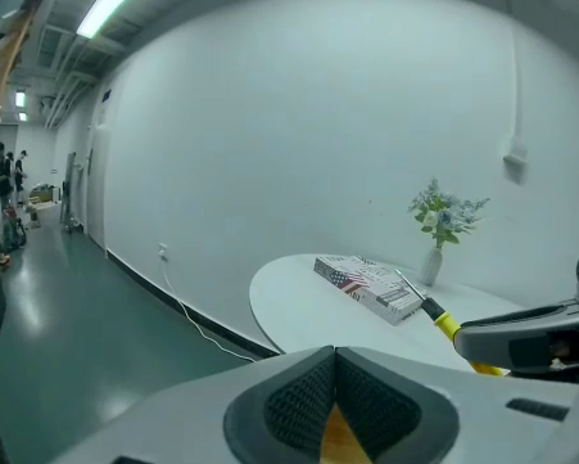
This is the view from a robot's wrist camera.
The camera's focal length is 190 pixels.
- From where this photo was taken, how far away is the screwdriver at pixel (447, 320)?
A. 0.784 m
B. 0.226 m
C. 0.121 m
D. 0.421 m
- C.
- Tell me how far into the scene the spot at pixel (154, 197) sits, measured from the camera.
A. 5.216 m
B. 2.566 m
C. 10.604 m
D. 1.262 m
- D.
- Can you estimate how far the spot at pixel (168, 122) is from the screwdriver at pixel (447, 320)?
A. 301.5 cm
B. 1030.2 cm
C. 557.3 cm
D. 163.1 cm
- D.
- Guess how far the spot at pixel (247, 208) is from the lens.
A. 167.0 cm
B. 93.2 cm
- B.
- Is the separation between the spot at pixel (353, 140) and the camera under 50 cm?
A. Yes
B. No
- B.
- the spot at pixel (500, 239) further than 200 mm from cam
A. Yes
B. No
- A.
